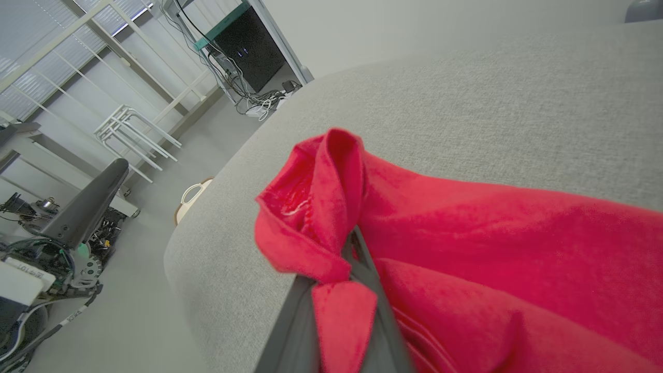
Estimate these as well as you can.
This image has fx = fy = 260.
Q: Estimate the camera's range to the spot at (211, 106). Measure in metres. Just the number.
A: 2.525
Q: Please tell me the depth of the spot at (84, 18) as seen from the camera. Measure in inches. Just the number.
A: 74.1
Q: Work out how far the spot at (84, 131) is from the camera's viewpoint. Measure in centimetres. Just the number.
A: 217.1
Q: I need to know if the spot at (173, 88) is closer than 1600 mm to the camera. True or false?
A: False
